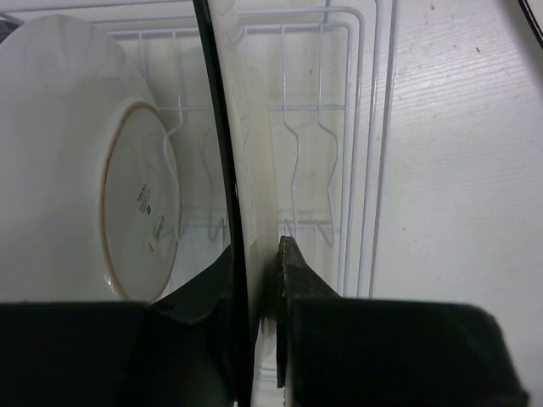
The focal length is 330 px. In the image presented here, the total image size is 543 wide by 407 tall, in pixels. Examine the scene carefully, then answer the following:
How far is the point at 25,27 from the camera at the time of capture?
13.8 centimetres

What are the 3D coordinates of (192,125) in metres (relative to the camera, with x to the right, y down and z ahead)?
(-0.077, -0.078, 0.313)

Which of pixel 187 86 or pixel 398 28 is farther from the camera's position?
pixel 187 86

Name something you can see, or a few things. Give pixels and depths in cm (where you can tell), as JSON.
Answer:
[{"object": "thin dark-edged plate", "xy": [222, 153]}, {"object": "wire dividers", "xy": [305, 153]}, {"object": "round cream-white plate", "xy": [127, 195], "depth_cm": 18.0}]

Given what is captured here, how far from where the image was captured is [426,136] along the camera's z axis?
28.6 cm

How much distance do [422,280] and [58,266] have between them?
1.026ft

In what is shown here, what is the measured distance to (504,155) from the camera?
28.2cm

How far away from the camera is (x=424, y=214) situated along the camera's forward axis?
0.309 metres

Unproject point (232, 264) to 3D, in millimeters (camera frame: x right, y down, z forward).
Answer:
(-13, 18, 107)

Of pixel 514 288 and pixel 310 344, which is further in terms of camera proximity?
pixel 514 288

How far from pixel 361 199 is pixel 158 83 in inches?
8.61

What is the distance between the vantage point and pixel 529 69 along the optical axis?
259mm

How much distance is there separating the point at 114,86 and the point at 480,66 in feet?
0.888

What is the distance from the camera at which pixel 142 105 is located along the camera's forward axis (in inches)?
7.69

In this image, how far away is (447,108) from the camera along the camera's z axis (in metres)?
0.277

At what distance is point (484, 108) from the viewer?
0.894 ft

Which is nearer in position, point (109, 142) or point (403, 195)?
point (109, 142)

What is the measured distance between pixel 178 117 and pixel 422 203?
24.2cm
